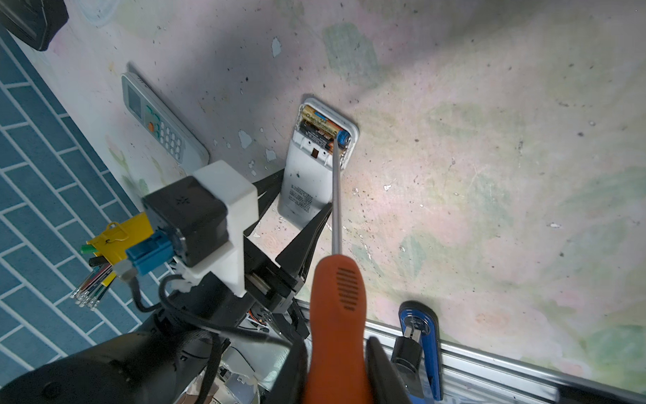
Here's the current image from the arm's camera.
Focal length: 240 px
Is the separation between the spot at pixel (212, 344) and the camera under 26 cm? yes
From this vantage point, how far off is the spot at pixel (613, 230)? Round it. Somewhere near 14 cm.
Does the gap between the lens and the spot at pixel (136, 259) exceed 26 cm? no
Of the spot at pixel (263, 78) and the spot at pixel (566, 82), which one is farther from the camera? The spot at pixel (263, 78) is more distant.
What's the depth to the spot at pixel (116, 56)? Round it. 32 cm from the camera.
